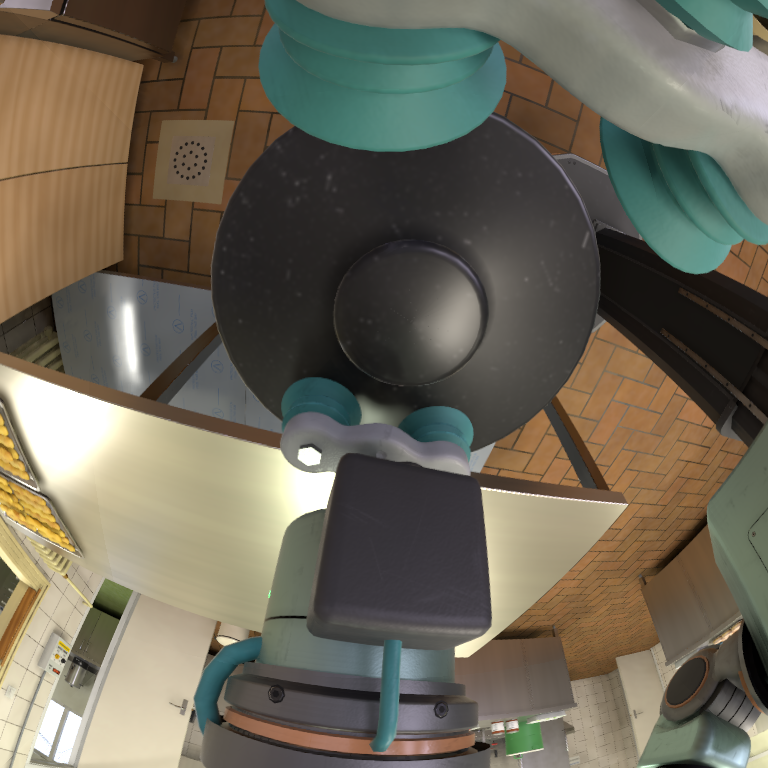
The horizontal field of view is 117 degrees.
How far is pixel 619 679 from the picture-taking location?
13.135 feet

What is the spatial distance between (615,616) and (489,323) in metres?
4.220

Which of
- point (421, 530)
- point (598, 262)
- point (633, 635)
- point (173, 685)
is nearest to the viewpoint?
point (421, 530)

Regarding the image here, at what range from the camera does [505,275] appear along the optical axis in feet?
0.389

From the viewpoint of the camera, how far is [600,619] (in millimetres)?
2762

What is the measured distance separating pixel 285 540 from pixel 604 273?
985 millimetres

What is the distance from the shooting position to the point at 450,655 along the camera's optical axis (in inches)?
2.88

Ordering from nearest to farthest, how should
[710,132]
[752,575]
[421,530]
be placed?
1. [710,132]
2. [421,530]
3. [752,575]

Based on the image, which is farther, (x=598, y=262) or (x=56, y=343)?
(x=56, y=343)

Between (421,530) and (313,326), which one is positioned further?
(313,326)

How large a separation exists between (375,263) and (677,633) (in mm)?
3187

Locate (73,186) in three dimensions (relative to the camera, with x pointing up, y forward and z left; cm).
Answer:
(58.3, 72.7, 91.6)

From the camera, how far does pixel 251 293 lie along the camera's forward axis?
0.124 m

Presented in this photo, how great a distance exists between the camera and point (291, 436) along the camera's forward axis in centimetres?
12.4

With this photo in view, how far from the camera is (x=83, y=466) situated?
0.651 meters

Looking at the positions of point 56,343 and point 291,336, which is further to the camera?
point 56,343

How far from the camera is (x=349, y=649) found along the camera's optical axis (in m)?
0.063

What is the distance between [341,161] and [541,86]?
128.5cm

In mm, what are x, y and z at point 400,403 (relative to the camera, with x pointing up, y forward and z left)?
(-8, 145, -6)

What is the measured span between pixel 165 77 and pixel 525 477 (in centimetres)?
228.8

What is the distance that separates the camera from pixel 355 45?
23mm

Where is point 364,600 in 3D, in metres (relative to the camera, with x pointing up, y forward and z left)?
(-0.035, 0.053, 0.003)

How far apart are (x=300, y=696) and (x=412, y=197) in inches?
5.14
